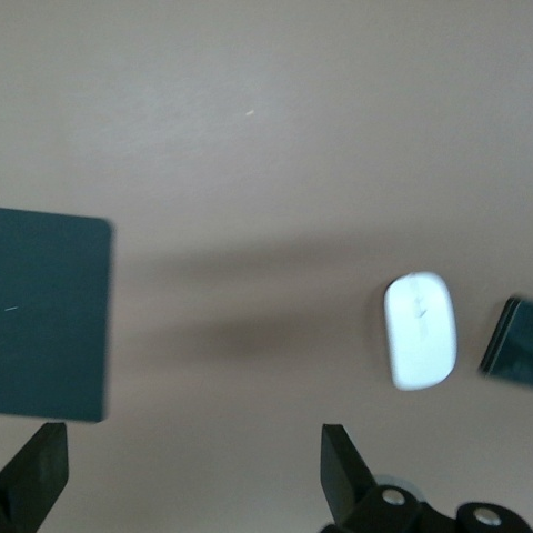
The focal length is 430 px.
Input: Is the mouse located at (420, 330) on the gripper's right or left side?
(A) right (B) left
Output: A
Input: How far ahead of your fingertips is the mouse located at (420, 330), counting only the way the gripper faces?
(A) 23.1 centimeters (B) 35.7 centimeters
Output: A
